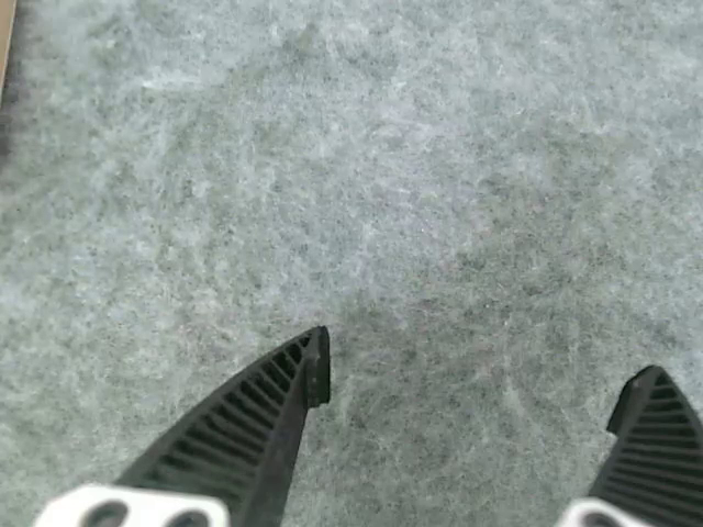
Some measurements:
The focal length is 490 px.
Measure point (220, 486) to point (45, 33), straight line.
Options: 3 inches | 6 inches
6 inches
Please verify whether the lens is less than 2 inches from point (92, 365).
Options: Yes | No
No
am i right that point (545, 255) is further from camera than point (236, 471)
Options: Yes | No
Yes
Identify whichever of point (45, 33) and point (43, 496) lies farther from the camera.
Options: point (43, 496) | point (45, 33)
point (45, 33)
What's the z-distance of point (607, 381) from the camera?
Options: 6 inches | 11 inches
6 inches
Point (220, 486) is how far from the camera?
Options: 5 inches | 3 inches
3 inches
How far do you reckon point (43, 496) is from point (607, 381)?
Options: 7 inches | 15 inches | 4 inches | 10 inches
7 inches
